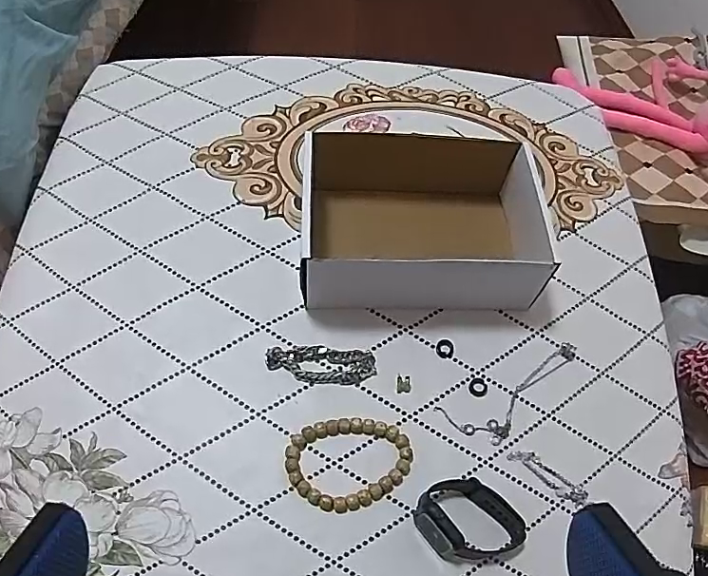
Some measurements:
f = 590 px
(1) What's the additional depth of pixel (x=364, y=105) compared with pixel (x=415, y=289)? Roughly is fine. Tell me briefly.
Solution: 6 inches farther.
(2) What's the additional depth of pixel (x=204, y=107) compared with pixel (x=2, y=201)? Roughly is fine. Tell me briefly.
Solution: 3 inches farther.
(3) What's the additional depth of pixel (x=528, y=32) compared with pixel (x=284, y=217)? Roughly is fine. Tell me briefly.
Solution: 37 inches farther.
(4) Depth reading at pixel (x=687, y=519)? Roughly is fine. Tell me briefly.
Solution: Depth: 15 inches.
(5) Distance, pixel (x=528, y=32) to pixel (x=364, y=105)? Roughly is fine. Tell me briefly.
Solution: Estimated: 44 inches.
